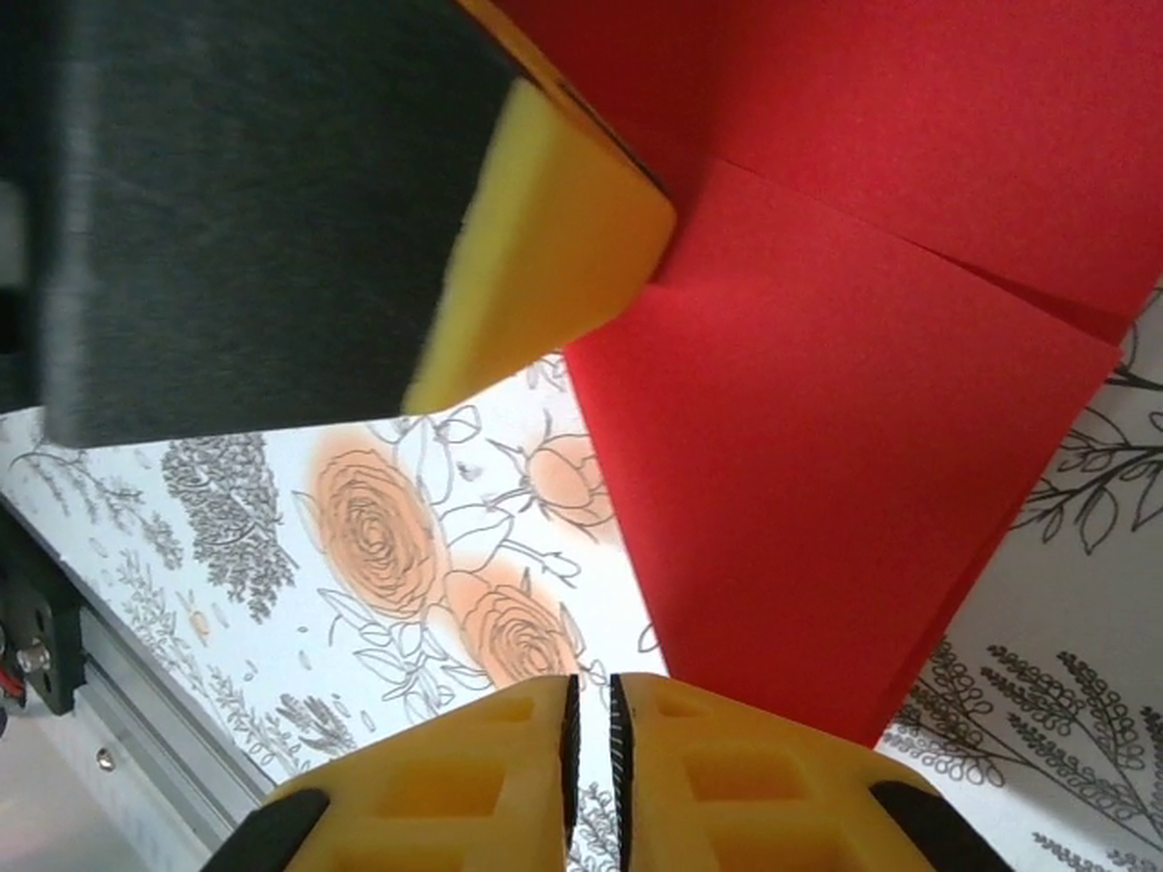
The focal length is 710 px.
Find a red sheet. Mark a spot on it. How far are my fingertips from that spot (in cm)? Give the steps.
Where the fingertips would meet: pixel (595, 705), depth ≈ 9.3 cm
Red sheet: pixel (858, 358), depth ≈ 8.5 cm
Ahead = object depth − fingertip depth = 8.5 − 9.3 = -0.8 cm
Right of the fingertips ≈ 3.2 cm
Down from the fingertips ≈ -4.5 cm
Total distance = √(ahead² + right² + down²) = √((-0.8)² + 3.2² + (-4.5)²) = 5.6 cm
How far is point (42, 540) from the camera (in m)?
0.278
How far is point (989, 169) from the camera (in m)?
0.074
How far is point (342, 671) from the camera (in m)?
0.174
